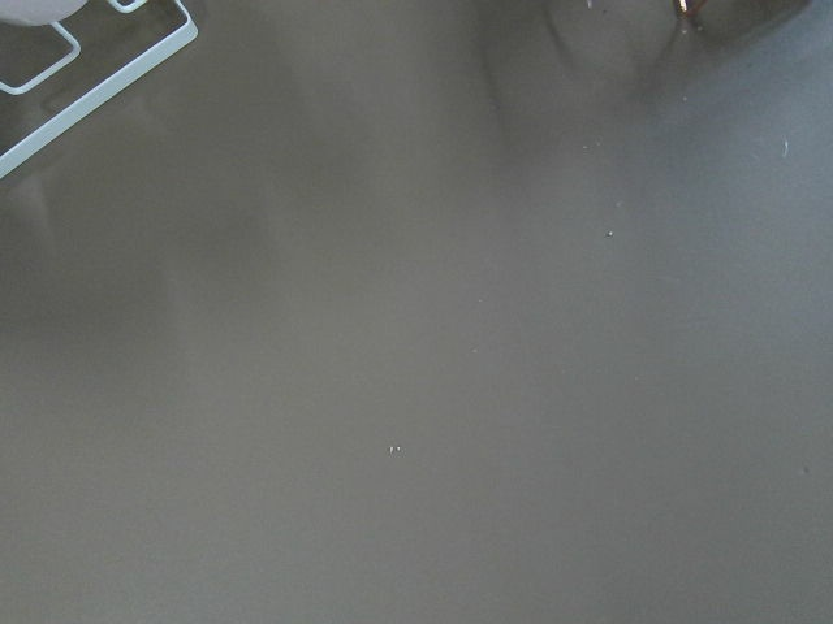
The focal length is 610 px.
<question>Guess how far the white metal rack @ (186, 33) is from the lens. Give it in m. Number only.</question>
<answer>0.329</answer>
